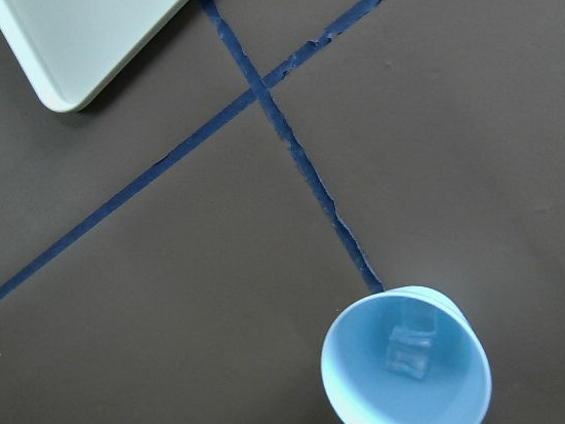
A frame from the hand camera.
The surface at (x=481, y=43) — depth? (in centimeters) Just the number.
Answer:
28.2
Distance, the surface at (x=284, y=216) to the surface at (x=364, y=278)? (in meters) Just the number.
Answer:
0.069
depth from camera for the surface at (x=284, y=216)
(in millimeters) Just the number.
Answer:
330
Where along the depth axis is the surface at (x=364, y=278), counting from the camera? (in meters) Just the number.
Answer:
0.310
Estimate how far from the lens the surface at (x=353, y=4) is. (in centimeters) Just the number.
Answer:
31.0
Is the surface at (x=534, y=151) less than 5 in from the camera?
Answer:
no
